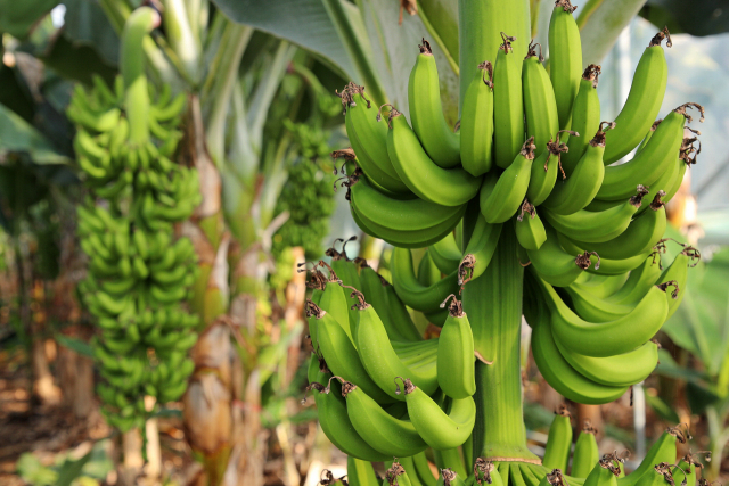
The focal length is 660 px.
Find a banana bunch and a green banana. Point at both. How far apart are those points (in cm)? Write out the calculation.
Banana bunch: pixel (137, 237), depth ≈ 157.2 cm
Green banana: pixel (507, 104), depth ≈ 64.7 cm
Difference across the image ≈ 68.8 cm
Depth difference = 157.2 − 64.7 = 92.5 cm
Straight-line distance = √(difference across the image² + depth difference²) = √(68.8² + 92.5²) = 115.3 cm
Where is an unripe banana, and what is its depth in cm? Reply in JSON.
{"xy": [640, 101], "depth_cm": 66.2}
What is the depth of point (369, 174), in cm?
71.2
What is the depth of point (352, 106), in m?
0.683
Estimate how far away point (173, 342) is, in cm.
170.7
